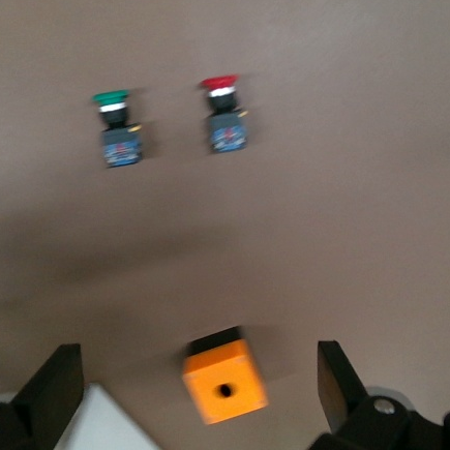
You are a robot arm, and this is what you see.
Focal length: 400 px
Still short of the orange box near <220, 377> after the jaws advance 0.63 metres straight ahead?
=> no
